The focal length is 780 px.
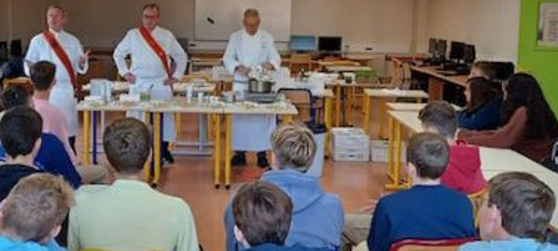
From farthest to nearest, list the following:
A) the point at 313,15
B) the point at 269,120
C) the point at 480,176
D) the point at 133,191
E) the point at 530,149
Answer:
1. the point at 313,15
2. the point at 269,120
3. the point at 530,149
4. the point at 480,176
5. the point at 133,191

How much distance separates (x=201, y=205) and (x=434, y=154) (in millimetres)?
3230

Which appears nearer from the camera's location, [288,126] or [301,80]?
[288,126]

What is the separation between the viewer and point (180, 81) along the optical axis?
9.01 metres

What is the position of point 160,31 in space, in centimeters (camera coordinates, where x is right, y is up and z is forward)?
(-120, 94, 776)

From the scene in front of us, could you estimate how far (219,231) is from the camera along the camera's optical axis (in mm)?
5394

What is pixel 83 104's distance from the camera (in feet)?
22.7

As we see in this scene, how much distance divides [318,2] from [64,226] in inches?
503

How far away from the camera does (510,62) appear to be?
10799mm

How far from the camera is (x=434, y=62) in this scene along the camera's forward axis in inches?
529

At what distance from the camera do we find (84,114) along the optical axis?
6987 mm

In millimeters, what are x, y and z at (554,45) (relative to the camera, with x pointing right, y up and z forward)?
(3141, 924, 9058)

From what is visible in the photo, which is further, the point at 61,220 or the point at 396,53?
the point at 396,53

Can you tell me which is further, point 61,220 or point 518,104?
point 518,104

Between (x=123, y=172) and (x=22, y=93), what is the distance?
2.60 meters

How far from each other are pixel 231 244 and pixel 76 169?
68.3 inches

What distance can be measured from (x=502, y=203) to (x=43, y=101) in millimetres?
3460

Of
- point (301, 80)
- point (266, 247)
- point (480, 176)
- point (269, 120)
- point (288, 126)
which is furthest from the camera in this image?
point (301, 80)

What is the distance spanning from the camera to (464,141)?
5.92m

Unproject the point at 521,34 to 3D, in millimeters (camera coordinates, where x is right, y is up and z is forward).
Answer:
(2882, 1084, 9398)

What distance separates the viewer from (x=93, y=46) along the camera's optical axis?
1550 centimetres

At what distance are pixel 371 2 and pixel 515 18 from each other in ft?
17.0

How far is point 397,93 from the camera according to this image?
29.5 ft
